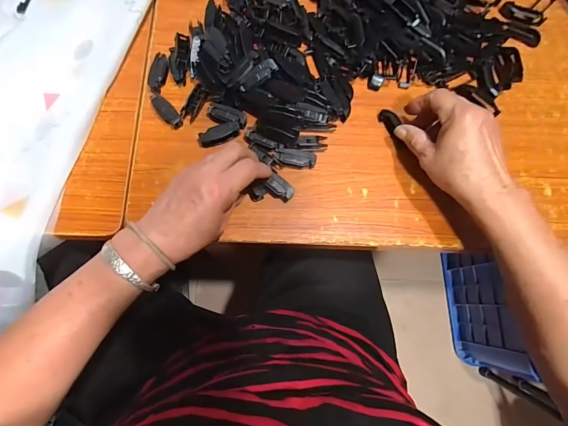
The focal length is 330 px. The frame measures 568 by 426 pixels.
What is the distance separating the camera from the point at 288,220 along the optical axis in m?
0.379

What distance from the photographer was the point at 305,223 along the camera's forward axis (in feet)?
1.248

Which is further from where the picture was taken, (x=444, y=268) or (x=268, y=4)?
(x=444, y=268)

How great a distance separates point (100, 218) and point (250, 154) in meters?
0.189

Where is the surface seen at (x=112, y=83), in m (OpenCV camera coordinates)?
(-0.220, -0.165, 0.406)

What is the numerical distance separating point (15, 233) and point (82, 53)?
235mm

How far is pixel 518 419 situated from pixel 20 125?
1175 millimetres

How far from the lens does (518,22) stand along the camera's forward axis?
0.467 metres

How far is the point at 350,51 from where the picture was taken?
1.385ft

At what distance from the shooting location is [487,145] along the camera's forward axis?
0.321m

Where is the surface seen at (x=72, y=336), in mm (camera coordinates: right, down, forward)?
(-175, 101, 261)

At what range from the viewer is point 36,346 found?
0.826ft

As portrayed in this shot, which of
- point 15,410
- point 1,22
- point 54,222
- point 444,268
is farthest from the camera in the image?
point 444,268

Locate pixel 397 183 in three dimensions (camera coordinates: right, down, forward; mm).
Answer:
(133, -35, 399)

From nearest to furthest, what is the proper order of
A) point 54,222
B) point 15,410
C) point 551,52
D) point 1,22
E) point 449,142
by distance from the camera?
1. point 15,410
2. point 449,142
3. point 54,222
4. point 1,22
5. point 551,52

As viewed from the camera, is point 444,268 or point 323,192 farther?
point 444,268

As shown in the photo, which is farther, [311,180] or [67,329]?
[311,180]

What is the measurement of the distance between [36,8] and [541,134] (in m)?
0.640

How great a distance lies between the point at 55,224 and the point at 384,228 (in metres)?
0.377

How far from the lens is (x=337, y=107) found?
0.403m

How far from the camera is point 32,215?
0.354m

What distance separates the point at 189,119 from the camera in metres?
0.403

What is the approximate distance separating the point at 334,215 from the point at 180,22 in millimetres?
339
